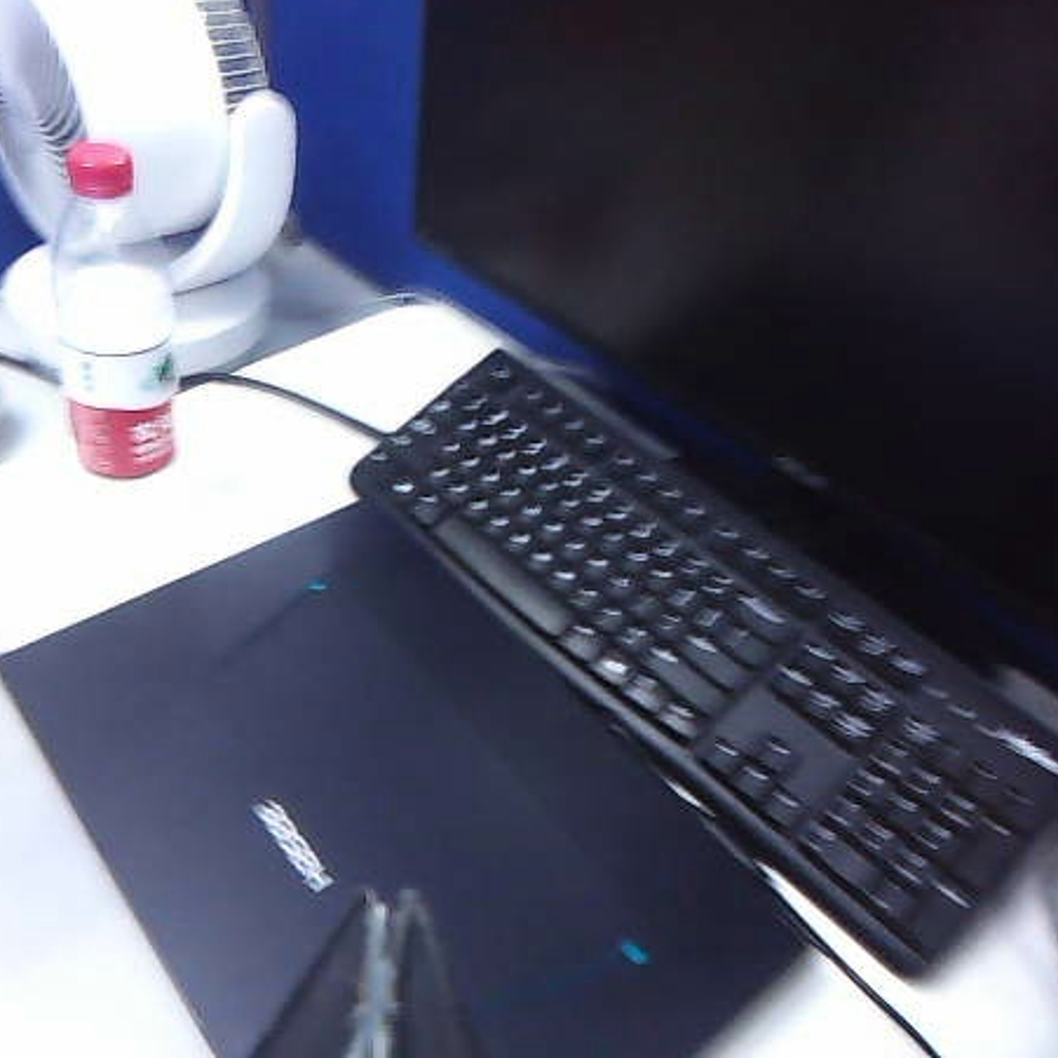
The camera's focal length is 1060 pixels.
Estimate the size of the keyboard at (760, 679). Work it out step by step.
Real size: about 42.8 cm
Edges: (423, 409), (1005, 876)
Apparent size = sqrt((1005 - 423)^2 + (876 - 409)^2) = 746 px
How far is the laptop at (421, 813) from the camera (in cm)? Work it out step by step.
Real size: about 23.8 cm
Edges: (162, 961), (596, 714)
Apparent size = sqrt((596 - 162)^2 + (961 - 714)^2) = 499 px
Distance from the camera = focal length * real size / apparent size = 1060 * 23.8 / 499 = 50.6 cm
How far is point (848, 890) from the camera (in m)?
0.52
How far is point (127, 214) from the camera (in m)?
0.56
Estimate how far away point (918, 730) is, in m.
0.55
